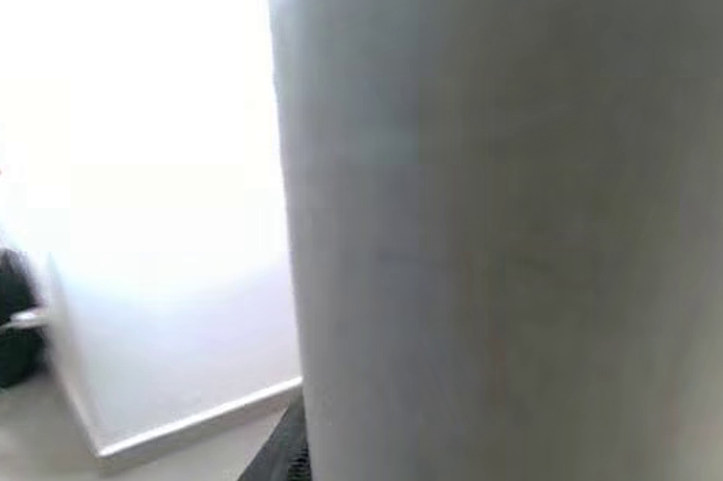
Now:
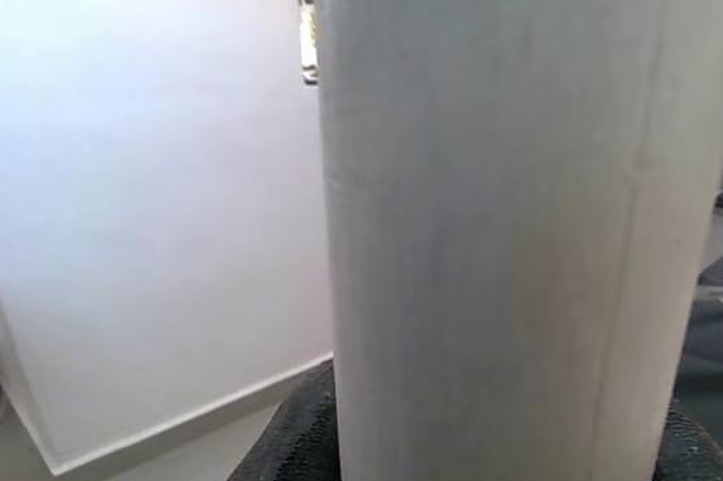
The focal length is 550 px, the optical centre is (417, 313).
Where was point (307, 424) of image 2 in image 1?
on the gripper
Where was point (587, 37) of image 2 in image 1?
out of view
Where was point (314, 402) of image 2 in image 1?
on the gripper
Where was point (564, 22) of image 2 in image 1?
out of view
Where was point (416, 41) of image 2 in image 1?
out of view
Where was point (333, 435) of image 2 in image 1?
on the gripper
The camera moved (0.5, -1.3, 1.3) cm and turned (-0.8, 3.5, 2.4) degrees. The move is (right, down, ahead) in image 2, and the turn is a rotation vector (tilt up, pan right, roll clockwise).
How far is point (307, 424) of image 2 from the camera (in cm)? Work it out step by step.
Match in image 1: it moves with the camera, so can't triangulate
Depth ≈ 6.9 cm
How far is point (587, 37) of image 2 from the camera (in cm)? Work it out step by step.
Match in image 1: out of view, so can't triangulate
Depth ≈ 4.9 cm
